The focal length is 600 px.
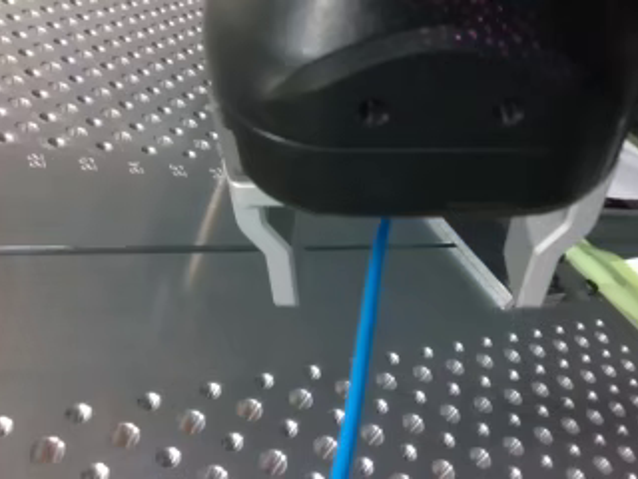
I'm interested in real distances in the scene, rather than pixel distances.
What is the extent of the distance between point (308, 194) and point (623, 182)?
1.929 ft

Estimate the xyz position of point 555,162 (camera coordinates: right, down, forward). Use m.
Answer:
(0.032, -0.010, 0.081)

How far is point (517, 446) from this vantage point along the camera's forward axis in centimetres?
23.5

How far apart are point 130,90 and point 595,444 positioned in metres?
0.289

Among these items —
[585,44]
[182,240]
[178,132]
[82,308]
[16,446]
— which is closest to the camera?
[585,44]

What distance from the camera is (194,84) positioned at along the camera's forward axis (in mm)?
373

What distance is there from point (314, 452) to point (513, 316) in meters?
0.155

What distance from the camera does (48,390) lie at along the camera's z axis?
0.179 metres

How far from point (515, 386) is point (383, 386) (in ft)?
0.229

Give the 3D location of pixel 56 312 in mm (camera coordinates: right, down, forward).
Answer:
(-84, 24, 202)

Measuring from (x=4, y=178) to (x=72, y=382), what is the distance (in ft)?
0.329

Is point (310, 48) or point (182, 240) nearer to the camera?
point (310, 48)

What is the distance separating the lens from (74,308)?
0.677 ft

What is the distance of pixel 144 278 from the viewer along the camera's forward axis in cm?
22.9

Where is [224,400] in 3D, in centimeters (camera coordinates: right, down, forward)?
(-3.1, 5.2, 19.9)

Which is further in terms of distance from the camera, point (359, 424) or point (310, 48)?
point (359, 424)

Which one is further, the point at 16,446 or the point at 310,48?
the point at 16,446

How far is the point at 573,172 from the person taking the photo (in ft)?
0.272

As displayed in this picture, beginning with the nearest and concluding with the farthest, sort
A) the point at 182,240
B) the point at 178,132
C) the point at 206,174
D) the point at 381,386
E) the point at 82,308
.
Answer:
the point at 82,308
the point at 381,386
the point at 182,240
the point at 206,174
the point at 178,132

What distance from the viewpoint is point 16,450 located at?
163mm

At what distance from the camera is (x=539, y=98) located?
73mm

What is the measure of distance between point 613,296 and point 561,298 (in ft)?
0.169

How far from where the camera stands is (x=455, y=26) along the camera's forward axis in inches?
2.71
